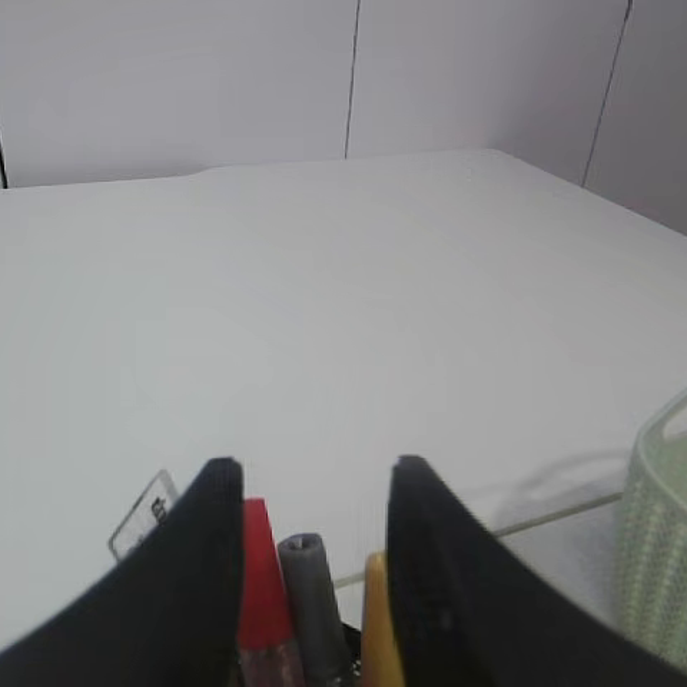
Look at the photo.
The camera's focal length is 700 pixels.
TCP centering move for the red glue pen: Left 11 mm, down 66 mm
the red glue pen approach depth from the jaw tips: 30 mm
